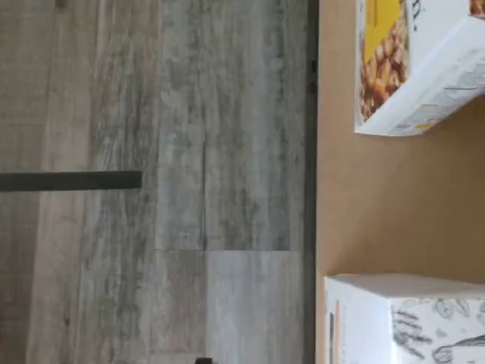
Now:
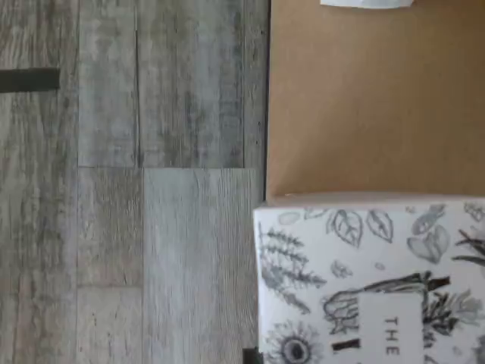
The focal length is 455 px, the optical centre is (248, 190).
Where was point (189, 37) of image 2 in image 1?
[244, 147]
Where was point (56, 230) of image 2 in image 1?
[134, 303]
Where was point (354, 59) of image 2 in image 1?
[381, 172]
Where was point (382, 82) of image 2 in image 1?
[403, 189]
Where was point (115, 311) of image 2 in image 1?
out of view
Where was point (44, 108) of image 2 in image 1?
[128, 202]
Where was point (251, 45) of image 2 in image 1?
[294, 154]
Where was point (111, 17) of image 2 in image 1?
[184, 132]
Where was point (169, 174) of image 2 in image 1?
[228, 255]
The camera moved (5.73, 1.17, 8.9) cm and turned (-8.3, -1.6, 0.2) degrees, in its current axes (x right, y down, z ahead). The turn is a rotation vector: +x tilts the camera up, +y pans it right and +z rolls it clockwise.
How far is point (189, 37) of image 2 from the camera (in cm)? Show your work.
Same point in image 1: (244, 147)
Lens distortion: small
Corrected for the turn = (244, 147) rotated by (8.3, 1.6, -0.2) degrees = (257, 79)
Shift in x = 257 - 189 = 68 px
Pixels from centre = 257 - 248 = 9 px
Depth = (focal length * move right - pixels from centre * move ahead) / shift = (455 * 5.73 - 9 * 8.9) / 68 = (2607.15 - 80.1) / 68 = 2527.05 / 68 = 37.2 cm
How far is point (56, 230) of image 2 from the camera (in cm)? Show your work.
Same point in image 1: (134, 303)
Lens distortion: small
Corrected for the turn = (134, 303) rotated by (8.3, 1.6, -0.2) degrees = (150, 235)
Shift in x = 150 - 56 = 94 px
Pixels from centre = 150 - 248 = -98 px
Depth = (focal length * move right - pixels from centre * move ahead) / shift = (455 * 5.73 - (-98) * 8.9) / 94 = (2607.15 - (-872.2)) / 94 = 3479.35 / 94 = 37.0 cm
